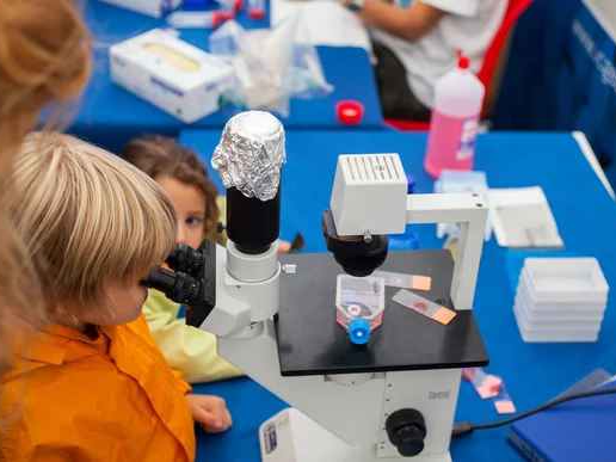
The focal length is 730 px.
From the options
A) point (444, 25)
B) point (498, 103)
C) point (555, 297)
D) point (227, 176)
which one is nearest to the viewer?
point (227, 176)

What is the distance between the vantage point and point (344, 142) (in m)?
1.92

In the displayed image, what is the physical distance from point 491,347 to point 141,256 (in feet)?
2.47

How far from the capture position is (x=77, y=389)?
1.02m

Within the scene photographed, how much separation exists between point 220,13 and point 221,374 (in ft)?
4.96

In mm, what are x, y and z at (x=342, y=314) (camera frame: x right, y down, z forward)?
(47, 115, 1001)

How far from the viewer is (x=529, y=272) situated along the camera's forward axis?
4.54 feet

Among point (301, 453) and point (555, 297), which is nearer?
point (301, 453)

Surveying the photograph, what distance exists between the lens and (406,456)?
108 cm

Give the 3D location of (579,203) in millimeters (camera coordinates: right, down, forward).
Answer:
(652, -66, 1742)

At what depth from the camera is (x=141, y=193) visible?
3.04ft

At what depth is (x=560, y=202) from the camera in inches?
68.6

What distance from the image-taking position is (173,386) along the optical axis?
1194mm

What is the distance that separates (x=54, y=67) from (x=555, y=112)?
9.02 feet

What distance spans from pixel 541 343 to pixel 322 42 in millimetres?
1427

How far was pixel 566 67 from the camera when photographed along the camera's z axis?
2.87 meters

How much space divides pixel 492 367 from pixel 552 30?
83.0 inches

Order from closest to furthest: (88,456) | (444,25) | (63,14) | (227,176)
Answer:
(63,14), (227,176), (88,456), (444,25)

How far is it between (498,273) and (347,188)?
0.79 meters

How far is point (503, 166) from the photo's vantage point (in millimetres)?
1851

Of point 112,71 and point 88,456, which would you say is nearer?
point 88,456

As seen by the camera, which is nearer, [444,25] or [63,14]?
[63,14]

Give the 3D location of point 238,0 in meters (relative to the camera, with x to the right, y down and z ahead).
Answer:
(-0.24, -0.81, 2.57)
